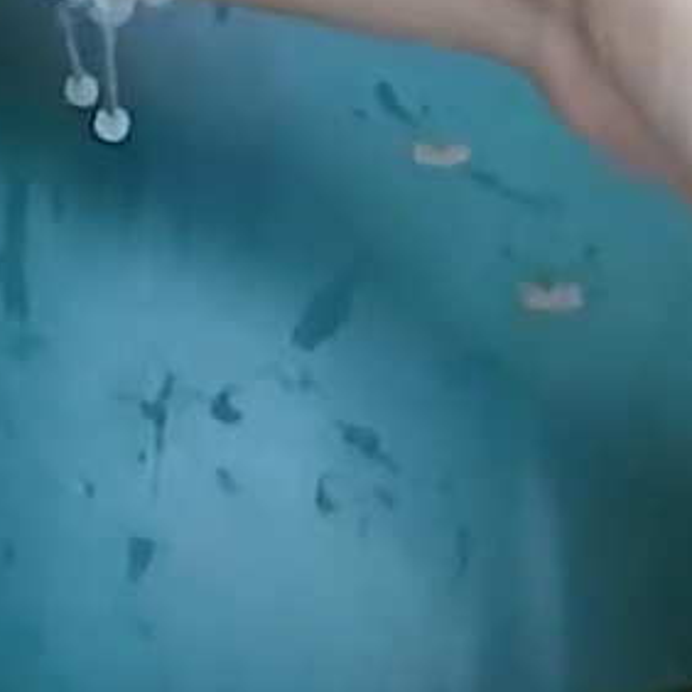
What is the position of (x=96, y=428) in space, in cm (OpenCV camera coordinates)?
(-5.1, 1.7, 33.1)

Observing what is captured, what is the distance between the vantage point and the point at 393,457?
1.108 ft

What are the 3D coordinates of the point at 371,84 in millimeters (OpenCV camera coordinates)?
(6, -56, 347)

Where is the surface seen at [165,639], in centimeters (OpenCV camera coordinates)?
(-3.6, 5.8, 32.3)

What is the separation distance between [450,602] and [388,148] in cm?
9.6

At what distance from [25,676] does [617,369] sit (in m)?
0.135

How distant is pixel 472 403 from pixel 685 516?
1.91 inches

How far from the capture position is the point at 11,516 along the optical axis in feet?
1.065

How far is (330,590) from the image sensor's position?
0.329m

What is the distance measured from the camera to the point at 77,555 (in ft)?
1.066

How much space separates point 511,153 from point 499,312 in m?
0.034

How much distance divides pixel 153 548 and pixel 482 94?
0.117 metres

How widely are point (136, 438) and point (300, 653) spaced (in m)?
0.054

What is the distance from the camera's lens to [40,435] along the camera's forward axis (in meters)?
0.330

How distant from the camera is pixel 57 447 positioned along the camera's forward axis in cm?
33.0

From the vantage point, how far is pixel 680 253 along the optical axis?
342 mm

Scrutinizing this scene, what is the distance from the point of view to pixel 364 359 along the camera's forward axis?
1.118ft

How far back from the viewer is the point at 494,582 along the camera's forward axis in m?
0.331
